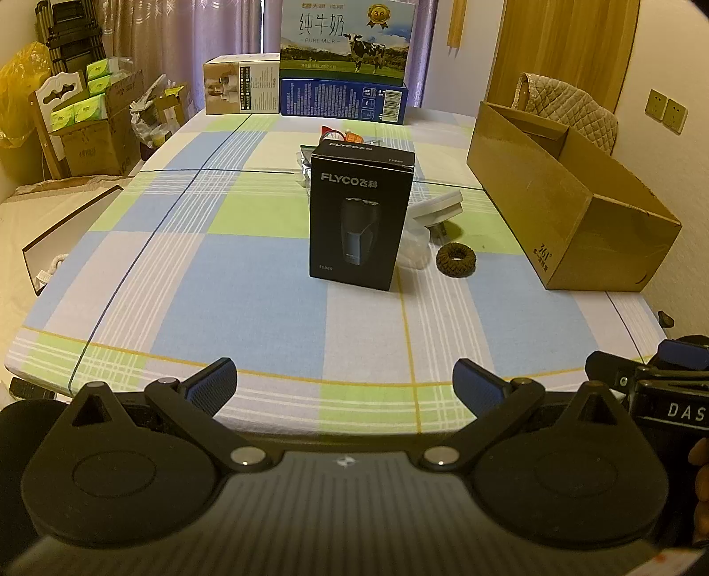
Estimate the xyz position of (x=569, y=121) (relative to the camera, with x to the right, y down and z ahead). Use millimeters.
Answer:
(686, -489, 753)

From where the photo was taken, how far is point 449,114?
822 mm

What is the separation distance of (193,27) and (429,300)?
1.840 meters

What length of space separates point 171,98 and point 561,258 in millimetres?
1314

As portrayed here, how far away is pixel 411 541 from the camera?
0.126 ft

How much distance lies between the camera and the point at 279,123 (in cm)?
64.6

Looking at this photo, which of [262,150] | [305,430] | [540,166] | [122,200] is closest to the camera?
[305,430]

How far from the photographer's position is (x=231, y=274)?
321 millimetres

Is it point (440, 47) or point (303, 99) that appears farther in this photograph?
point (440, 47)

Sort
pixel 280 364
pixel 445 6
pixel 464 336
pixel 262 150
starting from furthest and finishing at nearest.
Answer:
pixel 445 6
pixel 262 150
pixel 464 336
pixel 280 364

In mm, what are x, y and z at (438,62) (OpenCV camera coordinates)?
(418, -991, 1217)

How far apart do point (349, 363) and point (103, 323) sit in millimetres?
238

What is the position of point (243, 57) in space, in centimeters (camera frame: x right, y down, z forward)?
(-24.3, -52.9, 62.6)

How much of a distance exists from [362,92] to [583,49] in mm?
757

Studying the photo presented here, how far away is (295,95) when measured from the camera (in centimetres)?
64.9

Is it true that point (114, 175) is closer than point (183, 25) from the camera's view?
Yes

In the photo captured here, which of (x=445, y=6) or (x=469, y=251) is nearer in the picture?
(x=469, y=251)

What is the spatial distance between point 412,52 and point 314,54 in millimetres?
1063

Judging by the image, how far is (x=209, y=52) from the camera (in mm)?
1334

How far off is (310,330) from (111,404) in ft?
0.702

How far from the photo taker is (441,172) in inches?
21.09

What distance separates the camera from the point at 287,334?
0.274m

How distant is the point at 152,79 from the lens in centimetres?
137.9
